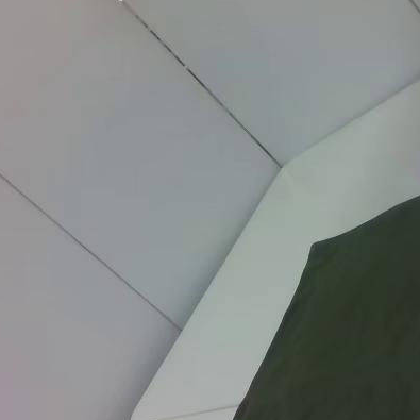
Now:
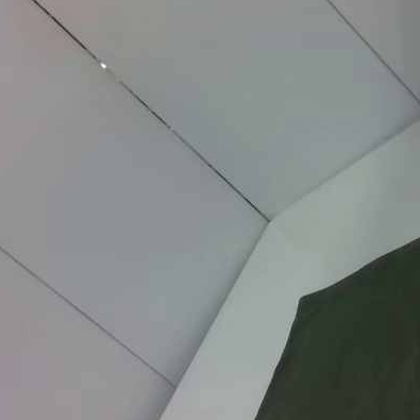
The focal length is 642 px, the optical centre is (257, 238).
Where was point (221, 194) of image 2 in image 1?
[234, 137]
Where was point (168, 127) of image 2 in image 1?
[181, 64]
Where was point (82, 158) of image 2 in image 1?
[92, 93]
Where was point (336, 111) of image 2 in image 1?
[358, 52]
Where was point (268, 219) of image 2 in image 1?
[280, 165]
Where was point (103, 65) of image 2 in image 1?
out of view
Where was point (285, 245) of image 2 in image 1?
[298, 191]
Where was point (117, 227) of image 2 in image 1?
[127, 165]
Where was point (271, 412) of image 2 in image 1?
[279, 356]
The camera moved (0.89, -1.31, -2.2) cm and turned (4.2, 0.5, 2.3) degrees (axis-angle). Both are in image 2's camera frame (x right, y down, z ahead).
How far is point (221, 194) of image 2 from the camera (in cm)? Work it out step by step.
In image 1: (234, 137)
Lens distortion: small
Without the rotation = (234, 137) rotated by (-4.2, -0.5, -2.3) degrees = (226, 186)
Parallax in y = 186 - 194 = -8 px, too small to triangulate
Estimated depth ≈ 119.9 cm
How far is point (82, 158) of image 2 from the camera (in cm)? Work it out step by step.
In image 1: (92, 93)
Lens distortion: small
Without the rotation = (92, 93) rotated by (-4.2, -0.5, -2.3) degrees = (84, 148)
Parallax in y = 148 - 158 = -10 px
Pixels from centre = 148 - 238 = -90 px
Depth = (focal length × move down - pixels from centre × move ahead) / parallax = (642 × (-1.31) - (-90) × (-2.2)) / (-10) = (-841.02 - 198) / (-10) = -1039.02 / (-10) = 103.9 cm
